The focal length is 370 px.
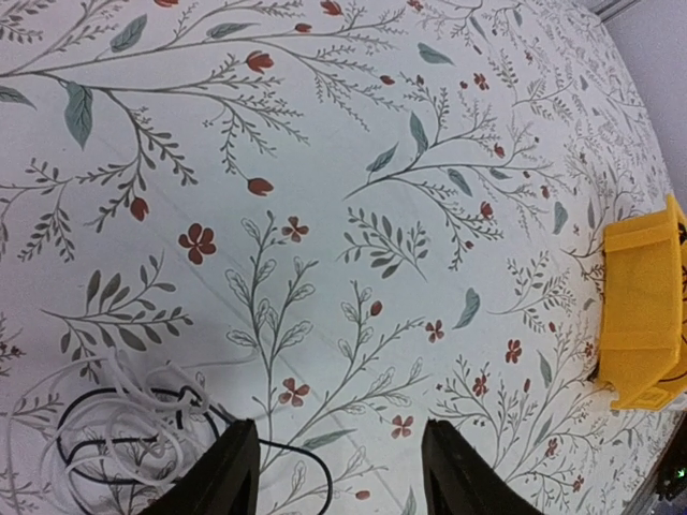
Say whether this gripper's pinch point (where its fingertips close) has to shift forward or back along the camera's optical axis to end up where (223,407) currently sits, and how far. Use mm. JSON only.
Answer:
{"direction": "forward", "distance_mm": 50}

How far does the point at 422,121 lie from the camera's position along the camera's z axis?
0.21 metres

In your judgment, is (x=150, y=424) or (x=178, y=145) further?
(x=178, y=145)

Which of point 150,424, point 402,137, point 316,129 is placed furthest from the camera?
point 402,137

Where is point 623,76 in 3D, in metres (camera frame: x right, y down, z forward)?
(0.472, -0.293, 0.435)

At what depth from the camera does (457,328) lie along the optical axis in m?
0.20

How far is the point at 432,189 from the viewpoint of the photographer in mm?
208

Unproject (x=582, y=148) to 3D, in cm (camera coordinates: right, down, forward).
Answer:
(24.1, -10.3, 30.0)

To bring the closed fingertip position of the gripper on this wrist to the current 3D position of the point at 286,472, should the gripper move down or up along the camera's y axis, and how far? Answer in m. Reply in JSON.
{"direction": "down", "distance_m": 0.051}

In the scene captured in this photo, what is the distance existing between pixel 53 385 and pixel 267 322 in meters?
0.10

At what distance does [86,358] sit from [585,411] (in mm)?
346

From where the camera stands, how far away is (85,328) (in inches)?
4.96

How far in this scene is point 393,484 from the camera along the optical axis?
0.547ft

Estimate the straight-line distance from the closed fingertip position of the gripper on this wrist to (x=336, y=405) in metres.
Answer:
0.07

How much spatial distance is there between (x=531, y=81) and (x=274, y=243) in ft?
0.94

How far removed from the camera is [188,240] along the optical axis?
0.15 meters

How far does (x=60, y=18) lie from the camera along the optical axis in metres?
0.14

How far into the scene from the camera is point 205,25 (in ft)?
0.56

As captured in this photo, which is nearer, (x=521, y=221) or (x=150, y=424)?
(x=150, y=424)

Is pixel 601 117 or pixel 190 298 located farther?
pixel 601 117

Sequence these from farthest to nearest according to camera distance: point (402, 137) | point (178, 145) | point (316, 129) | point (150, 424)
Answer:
point (402, 137) → point (316, 129) → point (178, 145) → point (150, 424)

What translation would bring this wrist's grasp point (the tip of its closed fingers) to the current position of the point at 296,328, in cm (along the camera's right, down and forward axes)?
(-2.0, -1.7, 6.9)

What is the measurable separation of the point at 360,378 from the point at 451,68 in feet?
0.72

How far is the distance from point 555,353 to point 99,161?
30.8 centimetres

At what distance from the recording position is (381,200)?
19.2 cm

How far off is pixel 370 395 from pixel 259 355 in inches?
2.33

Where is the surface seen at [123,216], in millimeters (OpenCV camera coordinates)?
(-94, -16, 141)
